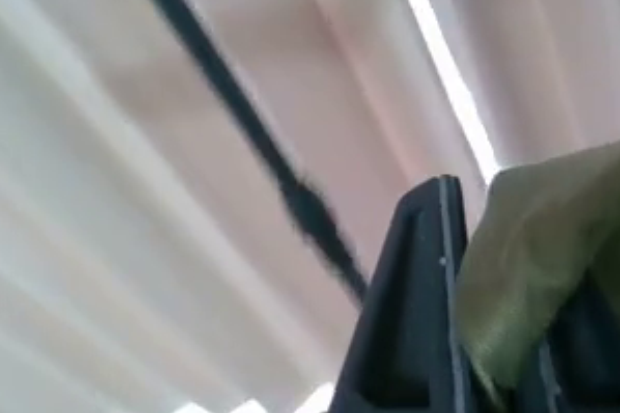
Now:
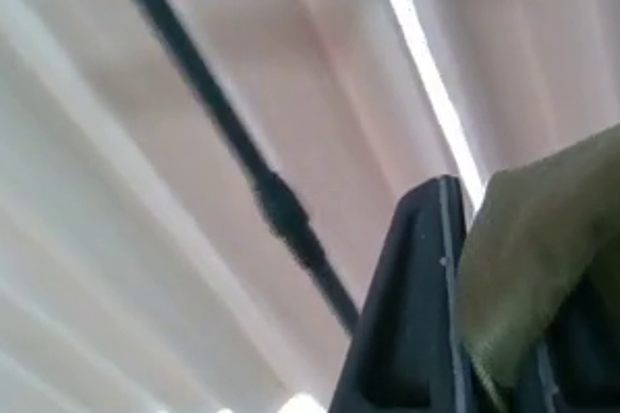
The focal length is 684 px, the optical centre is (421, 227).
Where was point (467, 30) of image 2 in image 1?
[484, 24]
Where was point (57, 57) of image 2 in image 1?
[76, 63]
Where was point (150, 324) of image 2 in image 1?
[174, 322]
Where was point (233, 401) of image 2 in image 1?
[258, 393]
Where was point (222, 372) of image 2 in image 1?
[246, 367]
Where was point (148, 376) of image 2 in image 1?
[173, 373]
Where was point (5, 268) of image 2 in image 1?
[31, 271]
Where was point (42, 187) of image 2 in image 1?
[65, 191]
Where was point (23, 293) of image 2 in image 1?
[50, 295]
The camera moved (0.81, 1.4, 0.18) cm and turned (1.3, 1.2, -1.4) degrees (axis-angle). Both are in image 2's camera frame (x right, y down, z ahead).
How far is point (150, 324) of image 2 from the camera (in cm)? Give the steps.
Match in image 1: (174, 322)
Lens distortion: small
Without the rotation = (174, 322) rotated by (-1.3, -1.2, 1.4) degrees = (154, 332)
Disparity in y = 332 − 324 = 8 px, too small to triangulate
Estimated depth ≈ 114.5 cm
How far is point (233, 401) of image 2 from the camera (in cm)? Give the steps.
Match in image 1: (258, 393)
Lens distortion: small
Without the rotation = (258, 393) rotated by (-1.3, -1.2, 1.4) degrees = (238, 406)
Disparity in x = 238 − 233 = 5 px, too small to triangulate
Estimated depth ≈ 131.2 cm
